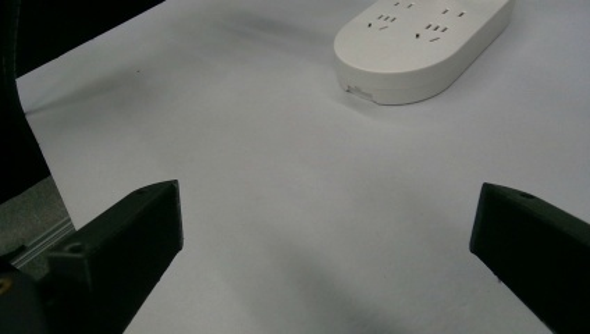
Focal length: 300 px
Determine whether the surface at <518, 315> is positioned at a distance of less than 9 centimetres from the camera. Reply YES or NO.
NO.
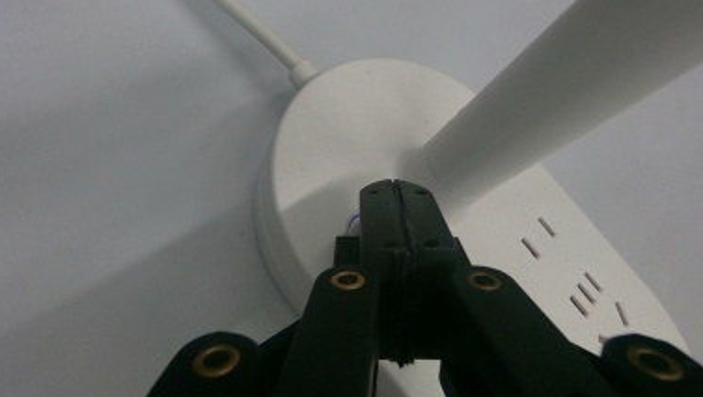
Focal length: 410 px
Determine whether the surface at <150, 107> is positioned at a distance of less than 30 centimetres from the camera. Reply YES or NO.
YES.
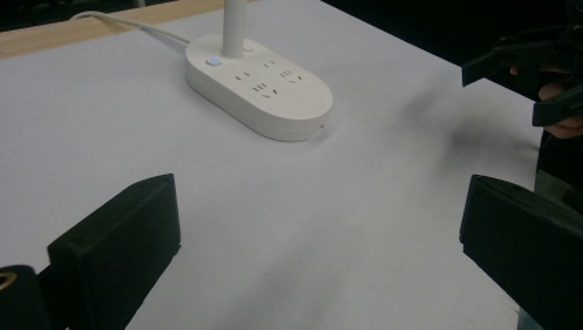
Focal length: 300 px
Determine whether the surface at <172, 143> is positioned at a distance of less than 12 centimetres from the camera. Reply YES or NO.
NO.
